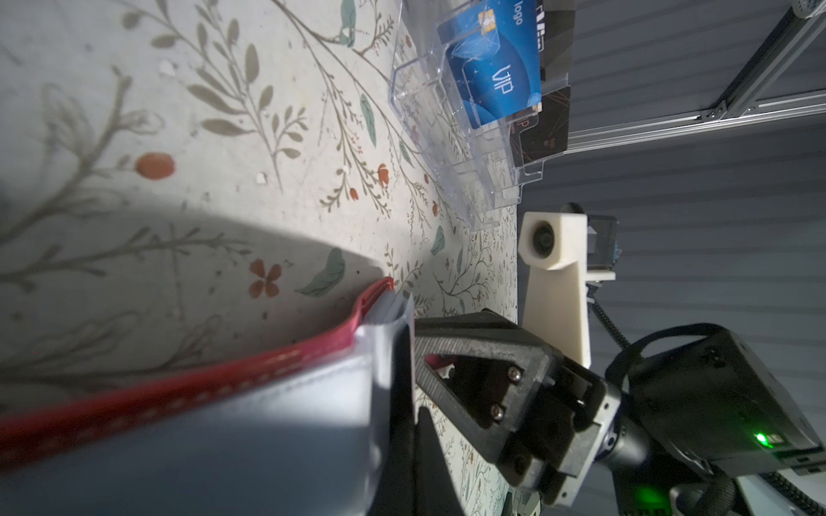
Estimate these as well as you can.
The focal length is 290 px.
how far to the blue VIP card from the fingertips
approx. 20 cm
